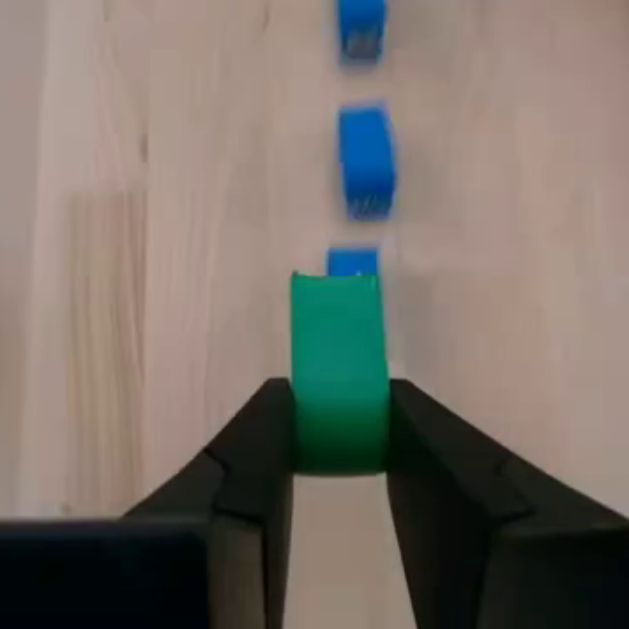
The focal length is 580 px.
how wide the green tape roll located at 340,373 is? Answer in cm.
1.6 cm
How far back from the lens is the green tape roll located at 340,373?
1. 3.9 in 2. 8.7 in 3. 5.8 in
1
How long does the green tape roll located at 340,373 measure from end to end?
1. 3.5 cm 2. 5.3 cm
1
